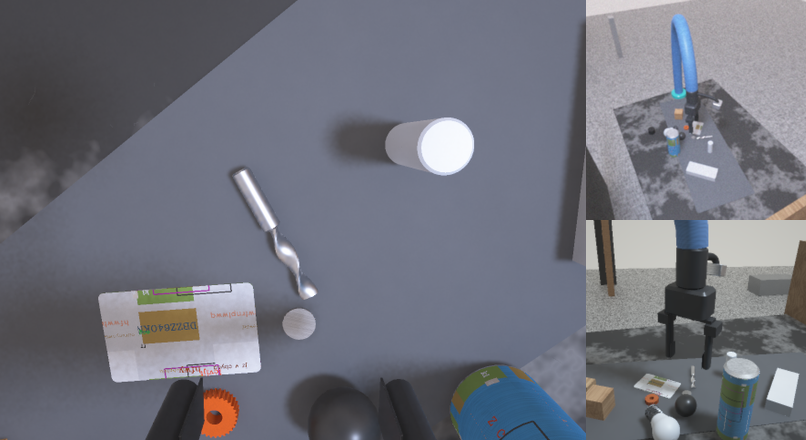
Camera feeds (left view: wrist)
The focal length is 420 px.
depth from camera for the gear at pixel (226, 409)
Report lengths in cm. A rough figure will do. 24 cm
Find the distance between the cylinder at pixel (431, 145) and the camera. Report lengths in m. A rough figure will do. 0.16 m
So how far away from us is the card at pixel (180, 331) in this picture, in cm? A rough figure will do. 24 cm
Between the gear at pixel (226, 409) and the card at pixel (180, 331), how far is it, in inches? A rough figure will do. 2 in
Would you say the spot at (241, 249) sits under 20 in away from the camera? Yes
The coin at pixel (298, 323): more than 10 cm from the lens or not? Yes
